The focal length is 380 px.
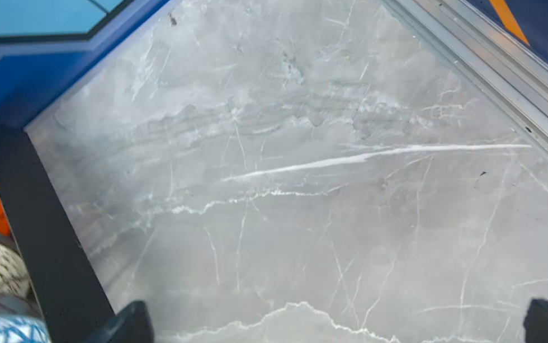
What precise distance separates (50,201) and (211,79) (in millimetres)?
161

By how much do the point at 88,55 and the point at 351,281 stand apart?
15.12 inches

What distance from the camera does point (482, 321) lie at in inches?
8.61

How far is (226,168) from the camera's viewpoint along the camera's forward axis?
32.7 cm

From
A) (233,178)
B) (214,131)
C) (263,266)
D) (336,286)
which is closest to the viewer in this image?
(336,286)

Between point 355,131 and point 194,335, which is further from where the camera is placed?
point 194,335

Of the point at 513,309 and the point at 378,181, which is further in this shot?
the point at 378,181

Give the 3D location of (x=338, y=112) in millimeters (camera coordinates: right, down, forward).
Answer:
(52, -44, 291)

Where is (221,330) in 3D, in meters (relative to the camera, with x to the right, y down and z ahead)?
(-0.033, 0.101, 0.296)

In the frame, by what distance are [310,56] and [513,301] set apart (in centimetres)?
22.1

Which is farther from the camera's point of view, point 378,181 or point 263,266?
point 263,266

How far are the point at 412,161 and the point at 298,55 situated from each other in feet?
0.437

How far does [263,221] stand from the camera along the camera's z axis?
11.81 inches

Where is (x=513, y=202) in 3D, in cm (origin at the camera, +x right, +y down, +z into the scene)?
(15.0, 1.9, 22.1)

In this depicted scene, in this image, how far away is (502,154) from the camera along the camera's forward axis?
229 millimetres

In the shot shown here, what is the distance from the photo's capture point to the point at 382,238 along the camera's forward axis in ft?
0.836

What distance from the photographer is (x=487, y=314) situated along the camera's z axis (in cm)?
21.8

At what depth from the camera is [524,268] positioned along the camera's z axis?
21.3cm

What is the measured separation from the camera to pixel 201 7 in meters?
0.392

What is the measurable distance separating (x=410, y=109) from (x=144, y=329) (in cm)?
22.0

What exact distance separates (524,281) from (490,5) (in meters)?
0.207

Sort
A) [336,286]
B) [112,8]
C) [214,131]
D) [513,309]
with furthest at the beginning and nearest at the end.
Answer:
[112,8], [214,131], [336,286], [513,309]

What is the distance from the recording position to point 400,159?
26.0 cm
